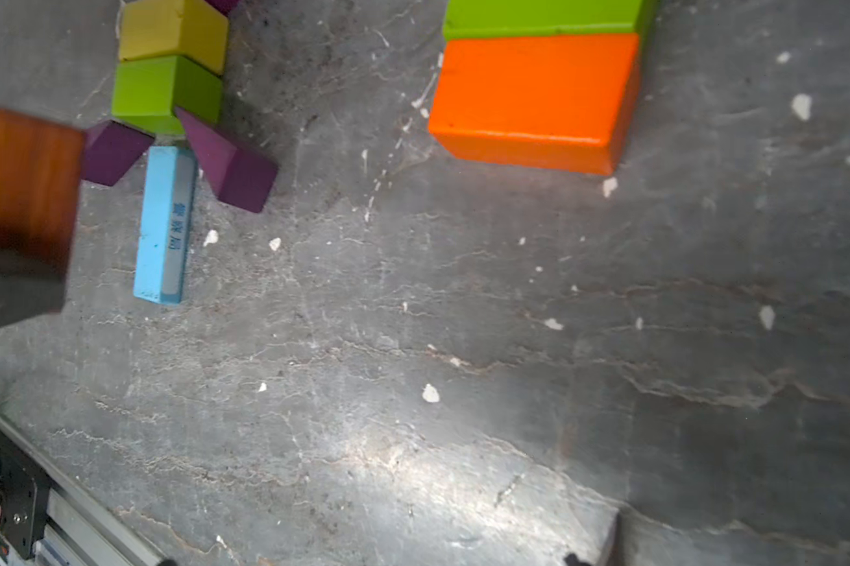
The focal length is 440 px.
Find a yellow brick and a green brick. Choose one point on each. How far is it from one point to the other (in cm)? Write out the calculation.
Yellow brick: at (171, 24), depth ~ 22.8 cm
Green brick: at (163, 83), depth ~ 23.2 cm
Gap across the image ~ 2.7 cm
Depth gap = 23.2 - 22.8 = 0.4 cm
Straight-line distance = sqrt(gap across the image**2 + depth gap**2) = sqrt(2.7**2 + 0.4**2) = 2.7 cm
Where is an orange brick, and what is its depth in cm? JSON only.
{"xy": [534, 100], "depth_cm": 13.4}
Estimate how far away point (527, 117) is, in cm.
13.5
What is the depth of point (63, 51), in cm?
35.6
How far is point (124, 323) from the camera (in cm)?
30.5
